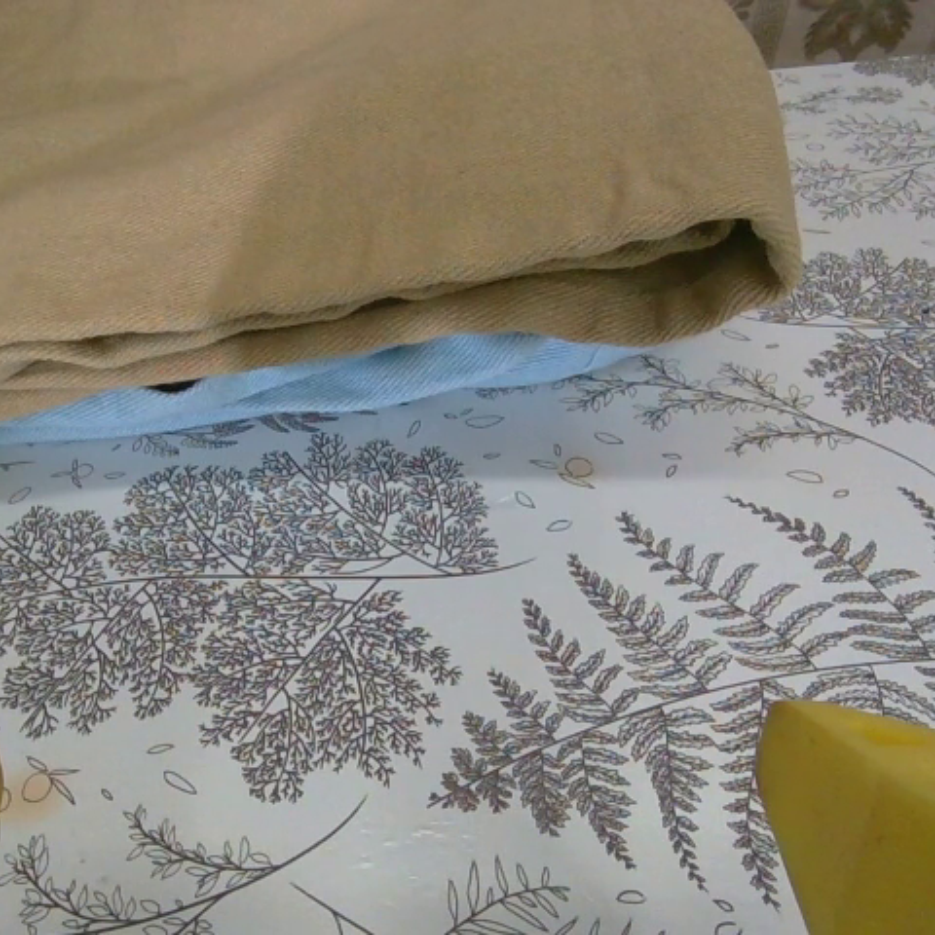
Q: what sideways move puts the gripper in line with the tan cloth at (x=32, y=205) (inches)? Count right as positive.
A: -3.4
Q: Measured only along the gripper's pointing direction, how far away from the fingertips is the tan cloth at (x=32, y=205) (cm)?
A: 13.7
